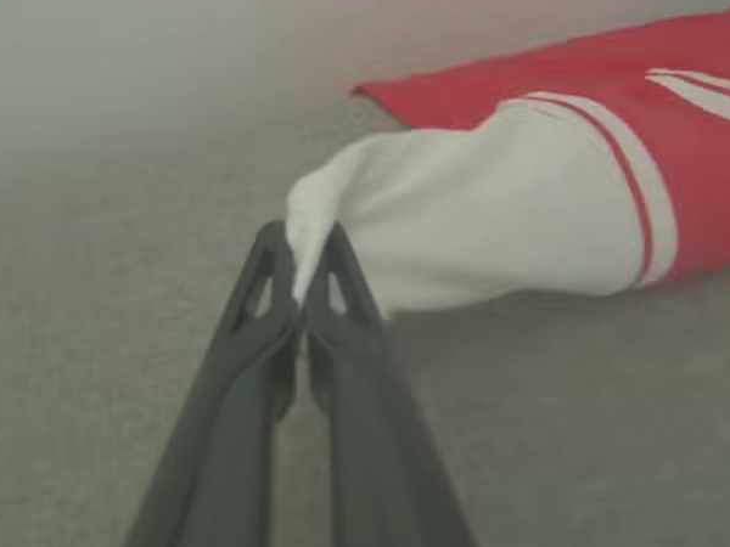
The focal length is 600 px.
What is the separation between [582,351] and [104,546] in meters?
0.155

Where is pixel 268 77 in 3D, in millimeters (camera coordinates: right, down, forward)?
(-64, -130, 379)

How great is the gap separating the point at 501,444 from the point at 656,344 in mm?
64

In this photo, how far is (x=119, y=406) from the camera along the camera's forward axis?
0.659 ft

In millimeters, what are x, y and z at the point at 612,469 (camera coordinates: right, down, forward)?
(69, 54, 177)

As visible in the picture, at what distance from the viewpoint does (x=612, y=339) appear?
20.5cm

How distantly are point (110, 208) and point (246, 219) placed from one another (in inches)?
2.62

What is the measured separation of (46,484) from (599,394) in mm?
171

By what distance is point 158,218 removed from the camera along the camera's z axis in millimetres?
263

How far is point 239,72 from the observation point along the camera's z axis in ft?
1.208

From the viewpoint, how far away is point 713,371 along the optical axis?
7.66 inches

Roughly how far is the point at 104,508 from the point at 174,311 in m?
0.074

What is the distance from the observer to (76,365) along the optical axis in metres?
0.214

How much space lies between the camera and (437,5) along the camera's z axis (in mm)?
390

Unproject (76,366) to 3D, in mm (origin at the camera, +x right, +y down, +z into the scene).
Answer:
(-104, 34, 214)

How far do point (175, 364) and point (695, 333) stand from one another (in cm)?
17.6

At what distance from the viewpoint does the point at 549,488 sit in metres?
0.174

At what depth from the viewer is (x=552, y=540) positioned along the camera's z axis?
16.5 cm
